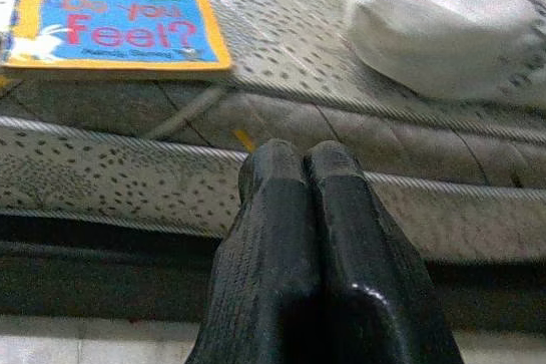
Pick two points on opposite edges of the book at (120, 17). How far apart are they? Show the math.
Actual size ≈ 14.1 cm
Endpoints: (12, 14), (216, 20)
Apparent size = √((216 - 12)² + (20 - 14)²) = 204 px
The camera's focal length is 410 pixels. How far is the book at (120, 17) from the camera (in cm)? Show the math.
Depth = focal length · actual size / apparent size = 410 · 14.1 / 204 = 28.3 cm
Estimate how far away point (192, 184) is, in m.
0.323
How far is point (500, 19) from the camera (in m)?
0.259
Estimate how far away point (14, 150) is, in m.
0.305
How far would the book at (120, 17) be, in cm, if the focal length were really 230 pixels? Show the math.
Depth = focal length · actual size / apparent size = 230 · 14.1 / 204 = 15.9 cm
